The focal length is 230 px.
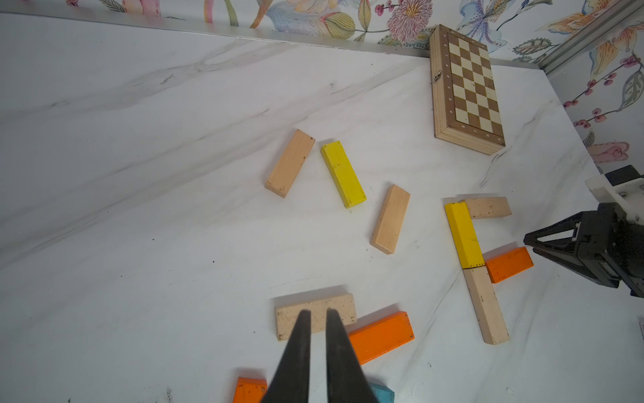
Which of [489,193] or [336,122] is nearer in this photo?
[336,122]

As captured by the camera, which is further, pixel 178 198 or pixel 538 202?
pixel 538 202

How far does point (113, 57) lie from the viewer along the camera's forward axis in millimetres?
289

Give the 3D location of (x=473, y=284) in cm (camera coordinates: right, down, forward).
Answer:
(21.3, 11.5, 31.2)

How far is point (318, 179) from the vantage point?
311 mm

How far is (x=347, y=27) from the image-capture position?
42.5 centimetres

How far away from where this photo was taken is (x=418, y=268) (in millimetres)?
309

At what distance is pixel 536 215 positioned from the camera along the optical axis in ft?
1.320

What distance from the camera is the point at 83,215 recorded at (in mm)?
229

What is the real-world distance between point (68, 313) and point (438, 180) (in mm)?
467

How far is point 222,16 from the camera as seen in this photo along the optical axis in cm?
36.5

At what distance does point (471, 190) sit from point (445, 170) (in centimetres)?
5.5

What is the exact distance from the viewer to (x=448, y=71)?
416mm

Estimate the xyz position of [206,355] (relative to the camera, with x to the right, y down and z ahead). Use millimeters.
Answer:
(-110, 146, 221)

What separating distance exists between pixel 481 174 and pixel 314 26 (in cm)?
38.8

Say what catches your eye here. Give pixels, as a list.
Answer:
- loose beige block (315, 314)

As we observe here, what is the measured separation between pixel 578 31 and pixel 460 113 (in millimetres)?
481

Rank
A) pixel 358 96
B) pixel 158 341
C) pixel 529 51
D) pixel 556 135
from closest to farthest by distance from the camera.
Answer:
pixel 158 341
pixel 358 96
pixel 556 135
pixel 529 51
